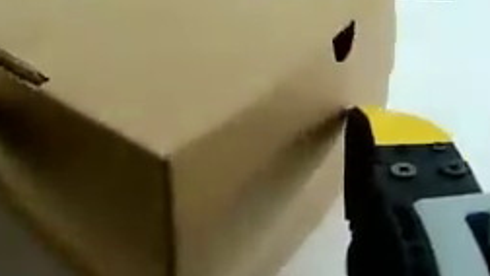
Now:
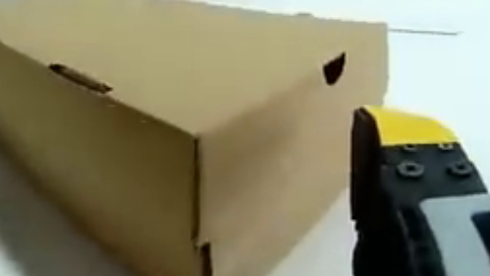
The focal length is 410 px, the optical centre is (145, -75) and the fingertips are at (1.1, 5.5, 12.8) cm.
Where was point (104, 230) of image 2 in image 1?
[74, 251]
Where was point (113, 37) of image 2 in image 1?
[81, 10]
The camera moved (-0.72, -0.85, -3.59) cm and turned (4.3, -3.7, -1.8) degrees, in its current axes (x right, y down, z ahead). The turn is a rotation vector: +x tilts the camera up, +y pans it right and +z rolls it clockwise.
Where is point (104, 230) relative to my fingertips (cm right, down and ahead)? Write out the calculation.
In image 1: (74, 251)
Lens distortion: large, but it mostly cancels out here
Corrected for the turn = (74, 251) rotated by (-4.3, 3.7, 1.8) degrees = (86, 299)
Shift in y = 299 - 230 = 69 px
Pixels from centre = 299 - (-75) = 374 px
Depth = (focal length * move down - pixels from centre * move ahead) / shift = (410 * (-0.85) - 374 * (-3.59)) / 69 = (-348.5 - (-1342.66)) / 69 = 994.16 / 69 = 14.4 cm
Right of the camera: about -1.8 cm
Down from the camera: about 13.6 cm
Offset = (right, down, depth) - fingertips = (-1.8, 13.6, 14.4) - (1.1, 5.5, 12.8) = (-2.9, 8.1, 1.6) cm
If I closed now, would that point be between the fingertips? no
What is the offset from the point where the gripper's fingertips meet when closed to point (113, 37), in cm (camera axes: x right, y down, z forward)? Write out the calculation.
In image 1: (81, 10)
Lens distortion: small
Corrected for the turn = (81, 10) rotated by (-4.3, 3.7, 1.8) degrees = (104, 40)
Shift in x = 104 - 113 = -9 px, too small to triangulate
Depth by eye: about 21.2 cm
Right of the camera: about -1.7 cm
Down from the camera: about 6.0 cm
Offset = (right, down, depth) - fingertips = (-1.7, 6.0, 21.2) - (1.1, 5.5, 12.8) = (-2.8, 0.5, 8.4) cm
If I closed now, would that point be between the fingertips? no
